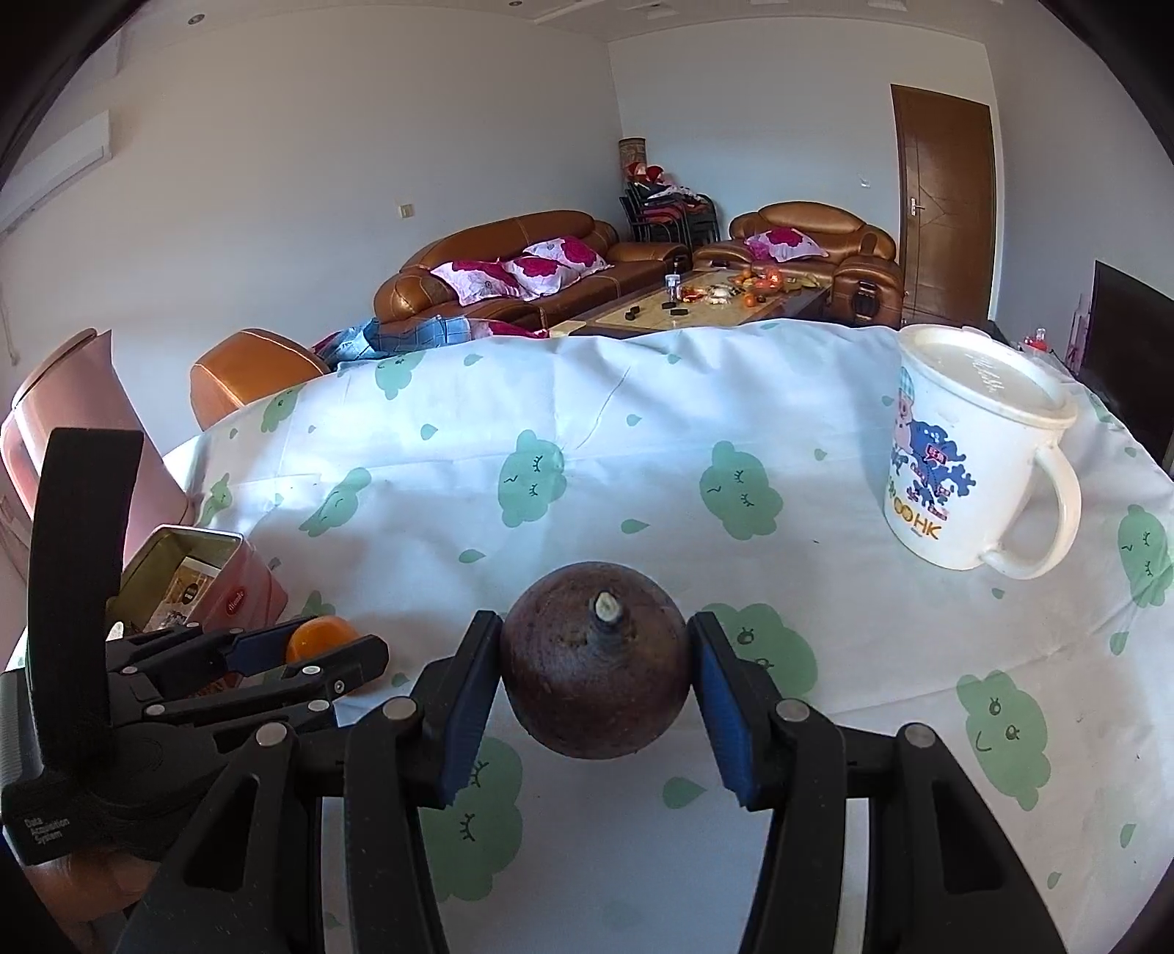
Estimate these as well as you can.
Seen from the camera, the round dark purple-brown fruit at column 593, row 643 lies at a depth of 9 centimeters.
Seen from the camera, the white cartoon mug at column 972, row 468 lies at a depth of 14 centimeters.
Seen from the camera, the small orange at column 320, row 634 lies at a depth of 16 centimeters.
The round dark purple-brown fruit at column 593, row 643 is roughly 4 centimeters across.
